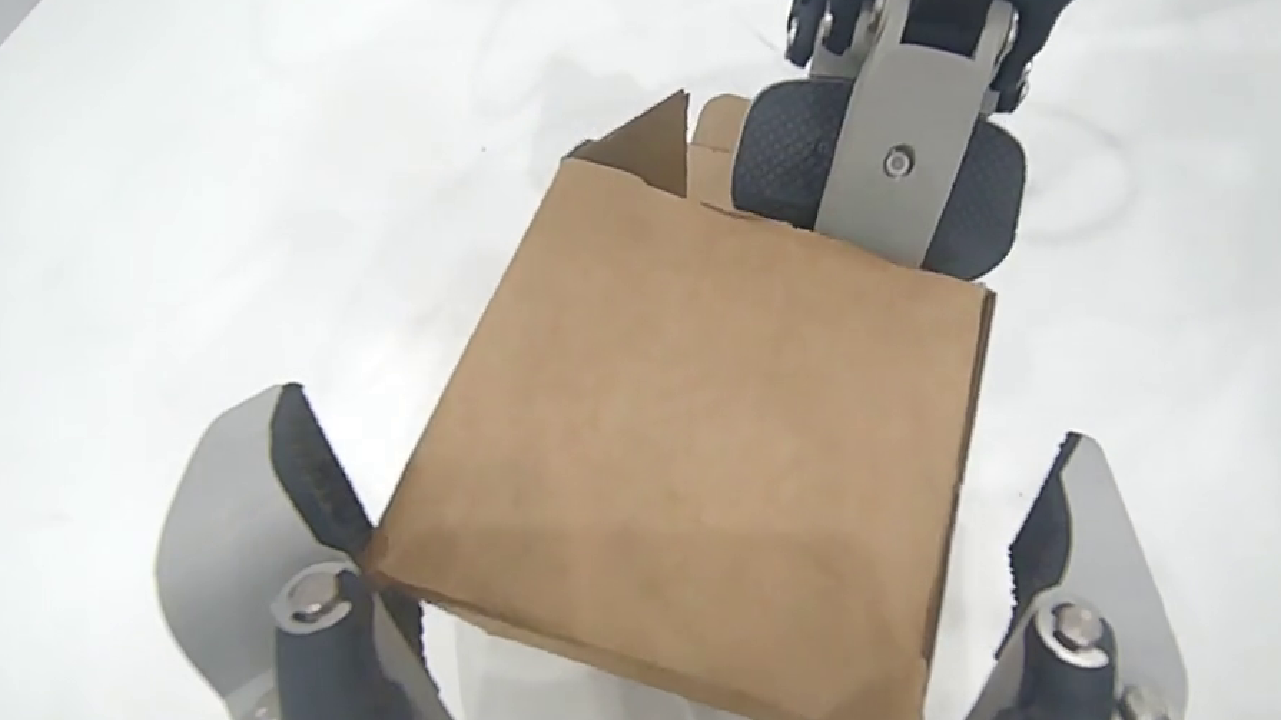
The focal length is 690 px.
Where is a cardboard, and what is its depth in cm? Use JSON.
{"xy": [690, 454], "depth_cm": 10.4}
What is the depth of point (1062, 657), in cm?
8.0
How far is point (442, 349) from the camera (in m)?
0.20
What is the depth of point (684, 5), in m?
0.27
